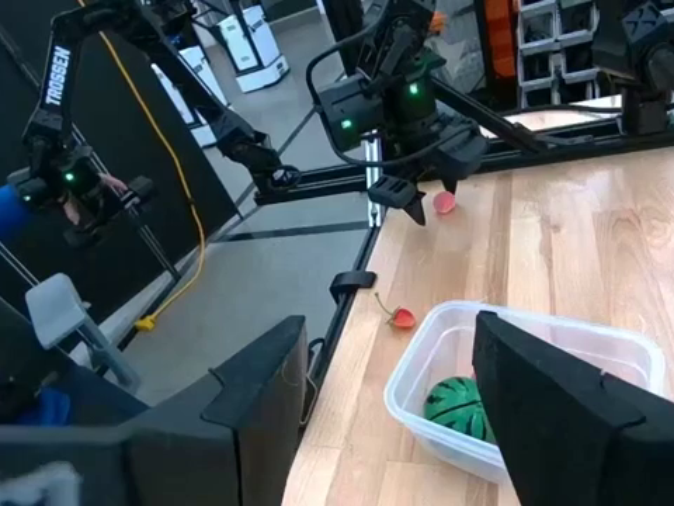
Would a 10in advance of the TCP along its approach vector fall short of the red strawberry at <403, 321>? Yes
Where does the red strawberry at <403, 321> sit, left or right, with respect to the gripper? Right
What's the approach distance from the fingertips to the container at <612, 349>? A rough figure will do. ~18cm
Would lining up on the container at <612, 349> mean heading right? Yes
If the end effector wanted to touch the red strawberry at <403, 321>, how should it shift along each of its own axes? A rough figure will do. 5cm to the right / 19cm down / 35cm forward
